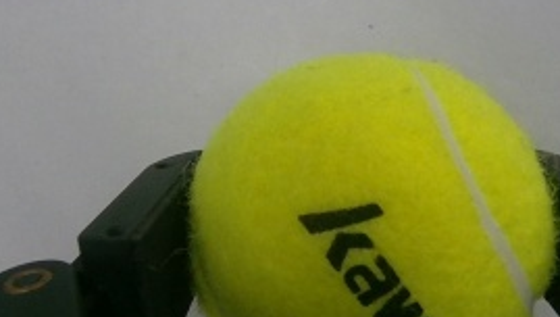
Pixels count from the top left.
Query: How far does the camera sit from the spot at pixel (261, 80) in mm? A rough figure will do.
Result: 135 mm
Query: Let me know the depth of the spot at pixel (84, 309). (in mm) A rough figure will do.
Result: 67 mm
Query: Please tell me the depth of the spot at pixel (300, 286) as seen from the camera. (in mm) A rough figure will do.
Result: 66 mm
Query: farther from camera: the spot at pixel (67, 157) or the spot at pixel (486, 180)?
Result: the spot at pixel (67, 157)
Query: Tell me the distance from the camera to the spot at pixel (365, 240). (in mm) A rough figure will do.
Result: 63 mm
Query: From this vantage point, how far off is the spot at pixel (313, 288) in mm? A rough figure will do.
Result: 65 mm
